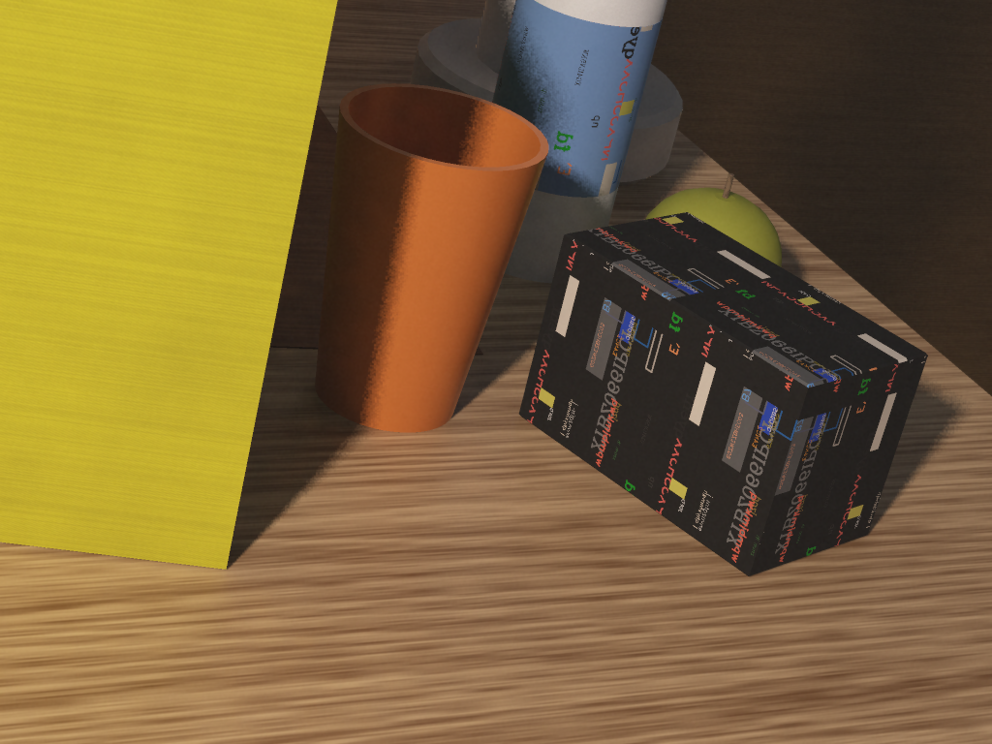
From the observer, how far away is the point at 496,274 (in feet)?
2.687

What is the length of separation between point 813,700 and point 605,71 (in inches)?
12.04

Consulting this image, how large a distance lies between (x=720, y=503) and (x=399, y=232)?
14.4cm

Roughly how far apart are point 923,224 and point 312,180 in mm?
2348

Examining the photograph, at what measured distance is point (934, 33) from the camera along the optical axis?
4.127 metres

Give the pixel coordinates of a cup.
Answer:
[418,247]

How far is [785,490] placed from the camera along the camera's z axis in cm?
78.8

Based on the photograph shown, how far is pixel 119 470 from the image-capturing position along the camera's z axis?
71.1 centimetres

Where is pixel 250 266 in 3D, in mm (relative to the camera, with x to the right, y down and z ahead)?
(-72, -31, 684)

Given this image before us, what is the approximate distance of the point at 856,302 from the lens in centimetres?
103.5

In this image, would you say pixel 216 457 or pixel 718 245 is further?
pixel 718 245

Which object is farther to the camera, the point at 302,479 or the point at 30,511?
the point at 302,479

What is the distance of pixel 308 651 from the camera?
703 mm

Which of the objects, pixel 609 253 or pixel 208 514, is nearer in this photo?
pixel 208 514

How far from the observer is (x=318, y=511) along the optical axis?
2.549 ft

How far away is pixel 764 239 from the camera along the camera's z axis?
94.8 cm

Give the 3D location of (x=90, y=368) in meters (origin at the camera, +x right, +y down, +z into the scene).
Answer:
(-0.120, -0.001, 0.694)

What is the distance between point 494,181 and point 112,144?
0.165 metres
